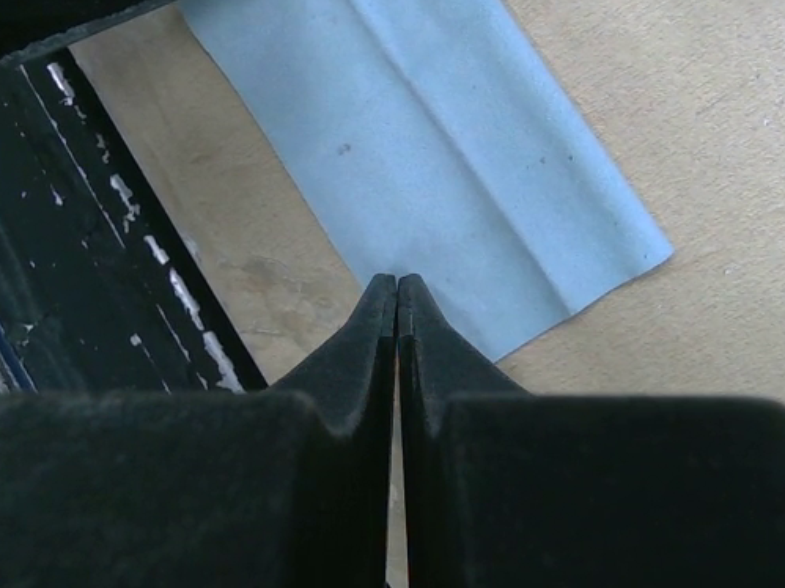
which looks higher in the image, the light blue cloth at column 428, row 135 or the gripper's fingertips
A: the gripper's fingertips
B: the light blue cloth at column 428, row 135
B

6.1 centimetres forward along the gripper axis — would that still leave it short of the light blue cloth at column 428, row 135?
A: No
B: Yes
A

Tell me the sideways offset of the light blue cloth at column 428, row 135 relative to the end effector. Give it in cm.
Right by 0.8 centimetres

